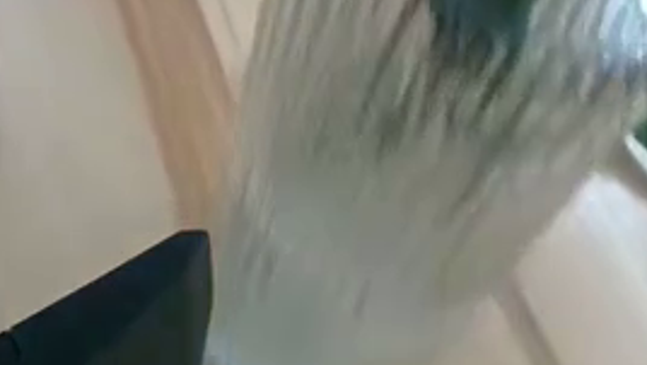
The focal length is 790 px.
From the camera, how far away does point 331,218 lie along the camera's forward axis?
0.112m

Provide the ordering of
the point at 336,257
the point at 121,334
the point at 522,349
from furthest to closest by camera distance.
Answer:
the point at 522,349
the point at 336,257
the point at 121,334

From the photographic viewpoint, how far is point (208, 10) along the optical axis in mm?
220

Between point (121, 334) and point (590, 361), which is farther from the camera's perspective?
point (590, 361)

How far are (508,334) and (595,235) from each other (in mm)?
41

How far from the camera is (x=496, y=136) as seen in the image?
0.291 ft

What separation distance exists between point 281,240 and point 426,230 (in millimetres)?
27

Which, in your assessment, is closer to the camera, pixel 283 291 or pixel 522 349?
pixel 283 291

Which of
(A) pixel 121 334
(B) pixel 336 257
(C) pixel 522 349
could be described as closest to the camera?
(A) pixel 121 334

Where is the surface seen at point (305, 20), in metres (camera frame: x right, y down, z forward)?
(-0.002, -0.020, 0.094)

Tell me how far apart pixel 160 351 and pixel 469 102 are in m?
0.043

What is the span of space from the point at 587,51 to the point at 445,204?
1.14 inches

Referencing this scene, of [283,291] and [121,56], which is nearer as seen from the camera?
[283,291]

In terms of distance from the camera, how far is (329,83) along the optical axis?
95 mm

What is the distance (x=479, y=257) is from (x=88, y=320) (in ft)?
0.181

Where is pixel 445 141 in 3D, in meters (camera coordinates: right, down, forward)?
(0.015, -0.005, 0.092)

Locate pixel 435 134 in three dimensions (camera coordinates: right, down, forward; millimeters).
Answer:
(13, -6, 91)

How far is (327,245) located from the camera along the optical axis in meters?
0.116

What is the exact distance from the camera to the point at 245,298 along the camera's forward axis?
0.144m

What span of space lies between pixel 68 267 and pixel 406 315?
8.0 centimetres

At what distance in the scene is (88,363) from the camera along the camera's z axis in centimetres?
7.2

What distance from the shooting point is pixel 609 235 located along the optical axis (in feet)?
0.670

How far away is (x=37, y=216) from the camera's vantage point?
17.5cm
